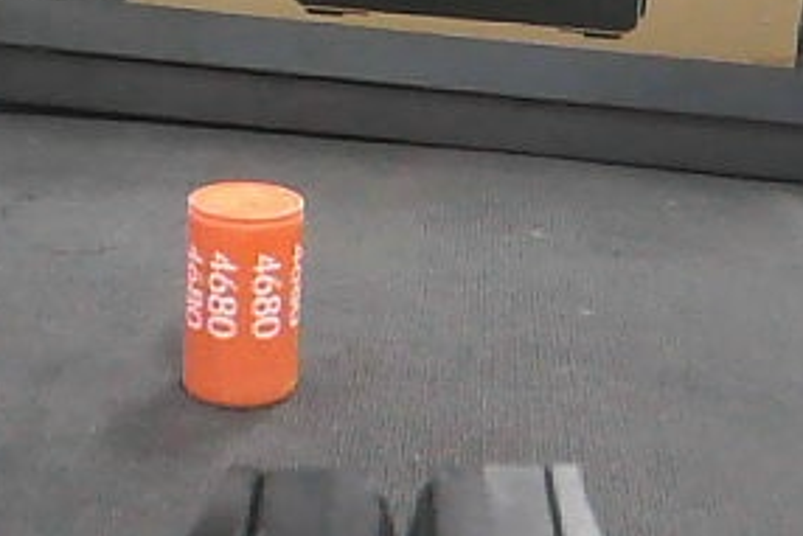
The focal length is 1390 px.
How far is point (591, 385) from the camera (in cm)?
57.3
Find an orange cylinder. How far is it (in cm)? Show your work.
Pixel: (245, 290)
Edge pixels: (241, 408), (246, 181)
Size in the image = sqrt((246 - 241)^2 + (408 - 181)^2) = 227 px
Real size: about 8.8 cm
Depth = focal length * real size / size in the image = 1390 * 8.8 / 227 = 53.9 cm
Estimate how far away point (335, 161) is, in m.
0.869
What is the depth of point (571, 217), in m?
0.798
